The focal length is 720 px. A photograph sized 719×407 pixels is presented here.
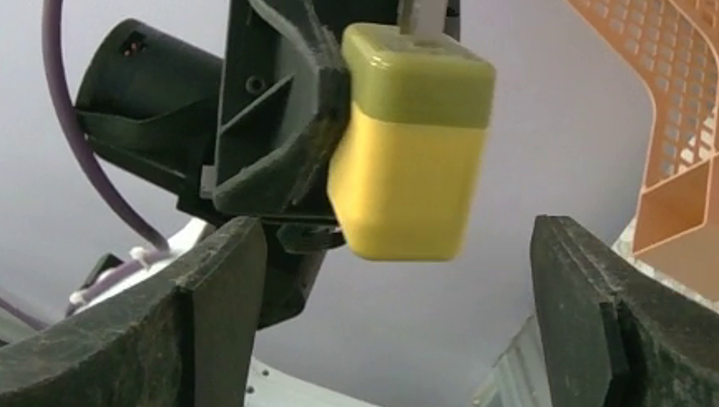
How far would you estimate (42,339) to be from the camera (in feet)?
0.296

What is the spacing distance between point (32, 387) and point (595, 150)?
2.528 ft

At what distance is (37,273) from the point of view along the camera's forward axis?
85.7 cm

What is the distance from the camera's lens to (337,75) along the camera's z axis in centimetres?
15.5

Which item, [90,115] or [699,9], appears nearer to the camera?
[90,115]

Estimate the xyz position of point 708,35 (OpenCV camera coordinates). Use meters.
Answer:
(0.302, -0.145, 0.586)

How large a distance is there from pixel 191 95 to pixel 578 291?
237mm

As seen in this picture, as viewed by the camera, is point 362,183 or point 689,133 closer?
point 362,183

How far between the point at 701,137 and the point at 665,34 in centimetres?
11.1

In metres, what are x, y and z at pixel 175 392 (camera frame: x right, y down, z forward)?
(-0.023, 0.024, 0.096)

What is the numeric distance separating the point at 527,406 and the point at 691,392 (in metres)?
0.764

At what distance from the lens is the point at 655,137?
24.68 inches

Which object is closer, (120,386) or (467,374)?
(120,386)

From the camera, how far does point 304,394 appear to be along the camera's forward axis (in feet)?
1.927

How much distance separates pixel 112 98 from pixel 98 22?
49.1cm

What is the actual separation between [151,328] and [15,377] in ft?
0.067

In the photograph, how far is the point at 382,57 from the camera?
14.3cm

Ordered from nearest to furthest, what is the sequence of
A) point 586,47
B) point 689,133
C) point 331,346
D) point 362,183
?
point 362,183 → point 689,133 → point 586,47 → point 331,346

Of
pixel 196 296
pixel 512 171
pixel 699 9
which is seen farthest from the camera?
pixel 512 171

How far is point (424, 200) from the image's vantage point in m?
0.152

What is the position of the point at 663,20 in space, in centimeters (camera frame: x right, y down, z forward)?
(30.2, -18.1, 67.6)

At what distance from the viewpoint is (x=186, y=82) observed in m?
0.309

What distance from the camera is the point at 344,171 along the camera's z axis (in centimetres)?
16.1
